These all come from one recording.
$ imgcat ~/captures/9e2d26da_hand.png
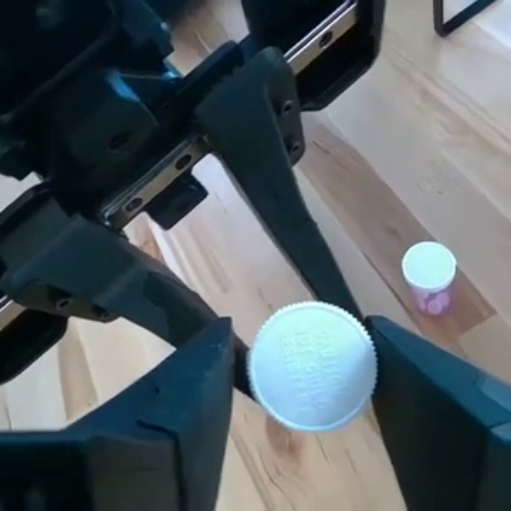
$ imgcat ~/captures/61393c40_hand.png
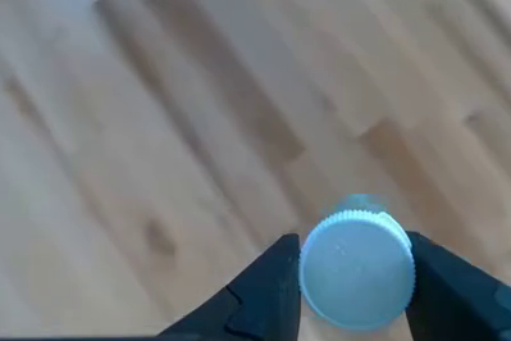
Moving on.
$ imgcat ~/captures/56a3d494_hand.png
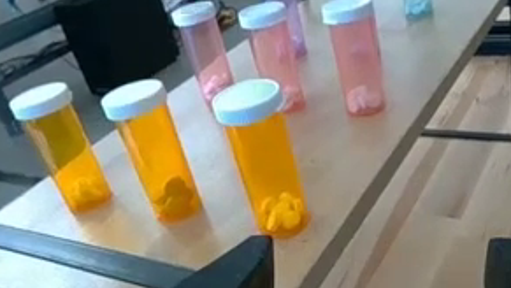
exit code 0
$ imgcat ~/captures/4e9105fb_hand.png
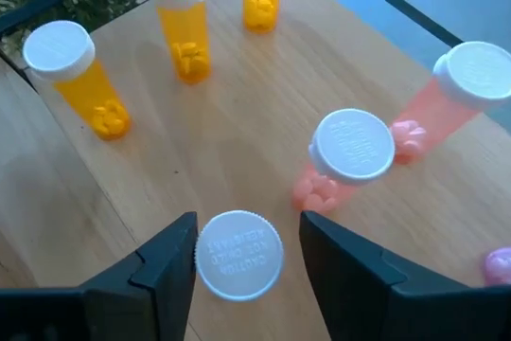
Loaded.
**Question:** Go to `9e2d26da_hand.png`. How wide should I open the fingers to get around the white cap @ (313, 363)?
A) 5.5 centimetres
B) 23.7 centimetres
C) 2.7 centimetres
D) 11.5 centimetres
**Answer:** C

